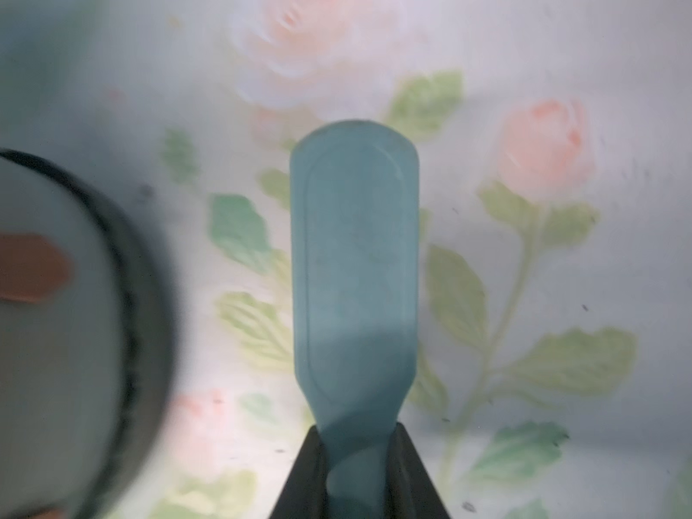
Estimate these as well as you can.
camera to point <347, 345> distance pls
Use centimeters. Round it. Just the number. 7
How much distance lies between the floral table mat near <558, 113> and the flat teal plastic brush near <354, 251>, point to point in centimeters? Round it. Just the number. 15
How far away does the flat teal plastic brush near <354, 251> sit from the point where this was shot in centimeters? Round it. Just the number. 7
